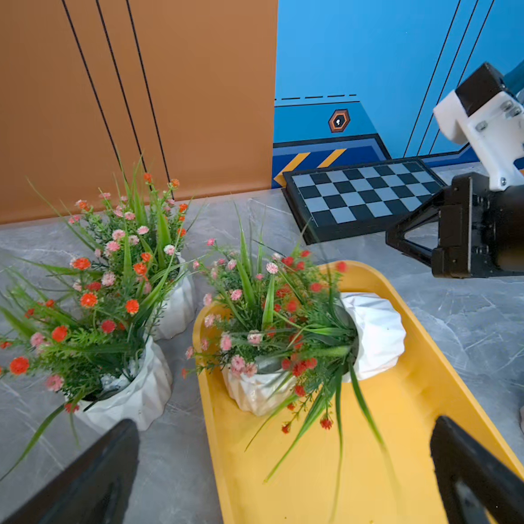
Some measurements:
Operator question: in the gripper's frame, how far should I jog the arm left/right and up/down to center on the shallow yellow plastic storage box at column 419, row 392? 0.157 m to the right, then 0.198 m down
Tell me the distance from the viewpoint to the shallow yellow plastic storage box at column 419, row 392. 0.354 m
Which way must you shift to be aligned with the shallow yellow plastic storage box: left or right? right
